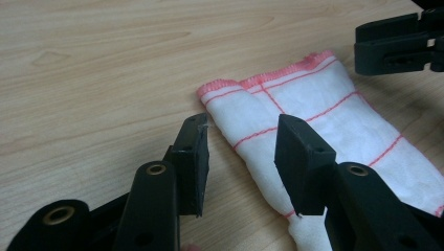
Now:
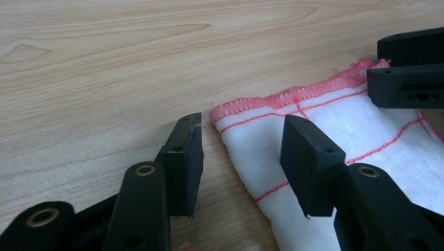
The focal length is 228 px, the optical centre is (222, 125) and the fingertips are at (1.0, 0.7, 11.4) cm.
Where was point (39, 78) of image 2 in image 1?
[64, 75]
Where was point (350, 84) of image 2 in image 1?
[301, 68]
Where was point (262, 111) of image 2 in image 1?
[235, 87]
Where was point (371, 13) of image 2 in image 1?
[318, 19]
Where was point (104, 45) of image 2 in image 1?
[110, 50]
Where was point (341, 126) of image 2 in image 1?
[294, 98]
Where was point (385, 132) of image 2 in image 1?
[329, 100]
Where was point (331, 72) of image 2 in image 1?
[286, 63]
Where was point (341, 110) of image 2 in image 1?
[294, 87]
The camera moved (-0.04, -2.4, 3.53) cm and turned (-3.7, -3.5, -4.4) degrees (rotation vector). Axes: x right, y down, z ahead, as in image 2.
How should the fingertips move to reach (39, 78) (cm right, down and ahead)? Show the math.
Same point in image 1: (64, 75)
Lens distortion: small
Without the rotation = (64, 75) rotated by (3.7, 3.5, 4.4) degrees = (86, 50)
Parallax in x = 86 − 39 = 47 px
Pixels from centre = 86 − 222 = -136 px
Depth = (focal length × move right − pixels from centre × move ahead) / parallax = (228 × (-0.04) − (-136) × 3.53) / 47 = (-9.12 − (-480.08)) / 47 = 470.96 / 47 = 10.0 cm
Right of the camera = (x − centre x) × depth / focal length = (39 − 222) × 10.0 / 228 = -8.0 cm
Down from the camera = (y − centre y) × depth / focal length = (78 − 125) × 10.0 / 228 = -2.1 cm
Offset = (right, down, depth) − fingertips = (-8.0, -2.1, 10.0) − (1.0, 0.7, 11.4) = (-9.0, -2.8, -1.4) cm
Between the fingers? no
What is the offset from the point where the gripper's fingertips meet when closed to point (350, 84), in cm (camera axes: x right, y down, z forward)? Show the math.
Same point in image 1: (301, 68)
Lens distortion: small
Without the rotation = (301, 68) rotated by (3.7, 3.5, 4.4) degrees = (323, 58)
Parallax in x = 323 − 350 = -27 px
Pixels from centre = 323 − 222 = 101 px
Depth = (focal length × move right − pixels from centre × move ahead) / parallax = (228 × (-0.04) − 101 × 3.53) / (-27) = (-9.12 − 356.53) / (-27) = -365.65 / (-27) = 13.5 cm
Right of the camera = (x − centre x) × depth / focal length = (350 − 222) × 13.5 / 228 = 7.6 cm
Down from the camera = (y − centre y) × depth / focal length = (84 − 125) × 13.5 / 228 = -2.4 cm
Offset = (right, down, depth) − fingertips = (7.6, -2.4, 13.5) − (1.0, 0.7, 11.4) = (6.6, -3.1, 2.1) cm
Between the fingers? no
